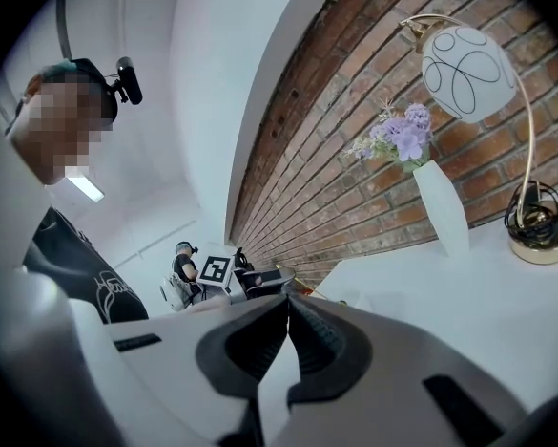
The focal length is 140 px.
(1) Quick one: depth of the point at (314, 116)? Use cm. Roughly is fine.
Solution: 40 cm
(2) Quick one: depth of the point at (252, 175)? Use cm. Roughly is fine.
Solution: 89 cm
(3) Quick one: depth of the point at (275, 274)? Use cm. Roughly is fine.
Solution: 28 cm
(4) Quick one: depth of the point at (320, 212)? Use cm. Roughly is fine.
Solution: 59 cm
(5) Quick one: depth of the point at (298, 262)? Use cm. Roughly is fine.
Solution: 97 cm
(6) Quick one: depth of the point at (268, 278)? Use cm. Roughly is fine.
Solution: 27 cm
